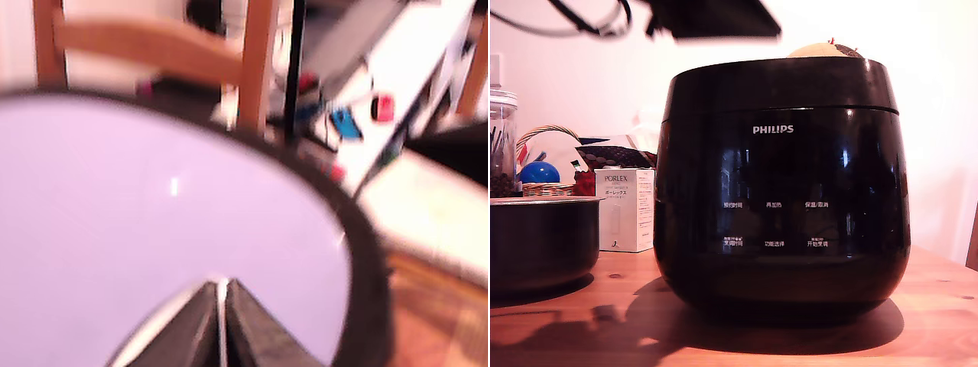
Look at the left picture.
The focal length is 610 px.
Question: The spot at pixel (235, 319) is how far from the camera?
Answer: Roughly 11.2 cm.

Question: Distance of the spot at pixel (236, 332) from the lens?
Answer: Roughly 10.7 cm.

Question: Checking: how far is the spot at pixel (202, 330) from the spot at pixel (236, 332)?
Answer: Roughly 0.6 cm.

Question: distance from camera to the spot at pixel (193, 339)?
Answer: Roughly 10.3 cm.

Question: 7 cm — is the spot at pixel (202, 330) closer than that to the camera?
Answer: No.

